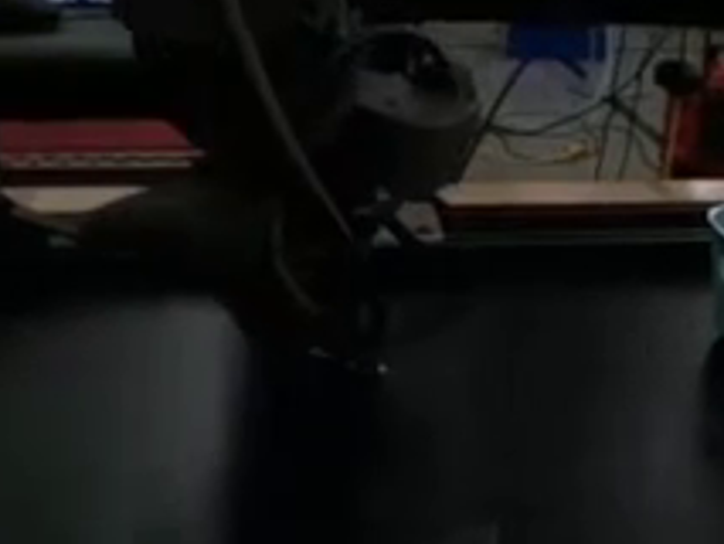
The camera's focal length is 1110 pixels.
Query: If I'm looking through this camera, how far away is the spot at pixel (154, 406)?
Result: Depth: 0.477m.
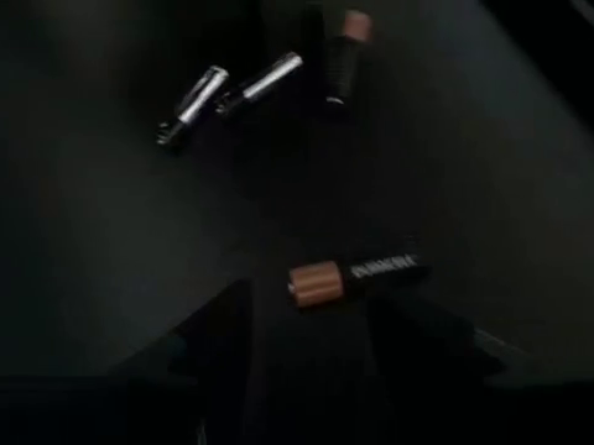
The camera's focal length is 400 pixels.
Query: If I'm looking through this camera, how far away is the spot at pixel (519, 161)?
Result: Depth: 0.171m.
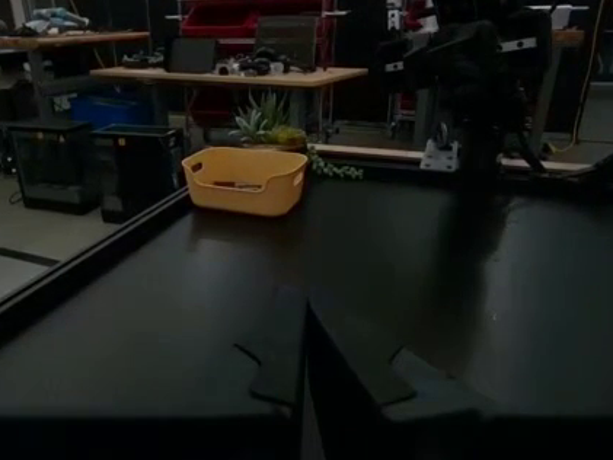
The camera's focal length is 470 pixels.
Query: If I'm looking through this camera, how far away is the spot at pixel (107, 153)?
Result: Depth: 2.482m.
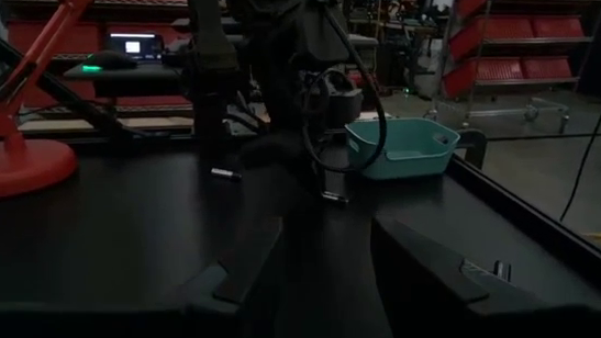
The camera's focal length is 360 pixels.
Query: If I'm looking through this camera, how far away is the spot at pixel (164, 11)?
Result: Depth: 2.215m.
